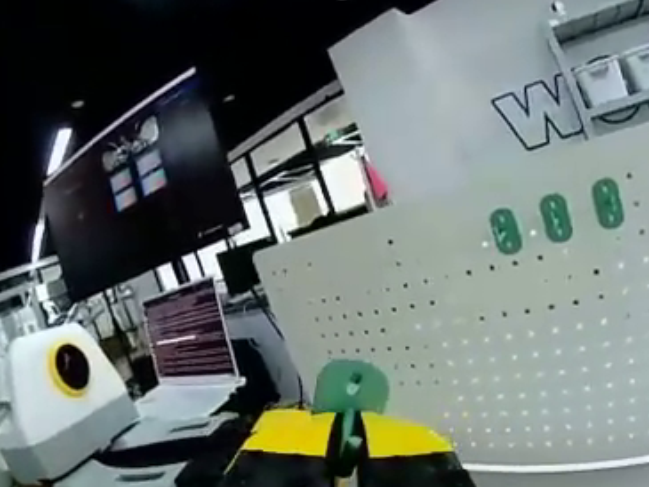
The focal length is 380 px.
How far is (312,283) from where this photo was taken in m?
0.503

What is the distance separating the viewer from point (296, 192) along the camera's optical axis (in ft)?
15.010

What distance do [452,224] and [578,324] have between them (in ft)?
0.536

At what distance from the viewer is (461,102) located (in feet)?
8.458

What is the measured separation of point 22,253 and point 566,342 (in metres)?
6.287

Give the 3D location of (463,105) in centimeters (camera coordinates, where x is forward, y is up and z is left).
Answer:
(257.9, 104.5, -104.3)

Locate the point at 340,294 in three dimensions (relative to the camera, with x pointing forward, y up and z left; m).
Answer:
(0.475, -0.064, -0.020)

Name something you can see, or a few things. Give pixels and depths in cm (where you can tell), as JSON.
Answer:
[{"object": "green hook", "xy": [351, 388]}, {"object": "white perforated mounting plate", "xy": [642, 335], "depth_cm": 25.3}, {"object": "dark monitor", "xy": [143, 201], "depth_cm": 73.2}]

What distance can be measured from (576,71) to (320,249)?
6.524 feet

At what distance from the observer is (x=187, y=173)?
0.693 meters

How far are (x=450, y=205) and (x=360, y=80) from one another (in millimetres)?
2847

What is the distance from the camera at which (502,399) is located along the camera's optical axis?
0.365 meters

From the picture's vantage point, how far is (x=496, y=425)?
376 millimetres

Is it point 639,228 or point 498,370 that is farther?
point 498,370

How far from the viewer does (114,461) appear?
0.131m

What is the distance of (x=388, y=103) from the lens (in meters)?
2.787

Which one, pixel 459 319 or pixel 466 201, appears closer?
pixel 466 201

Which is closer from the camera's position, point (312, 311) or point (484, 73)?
point (312, 311)
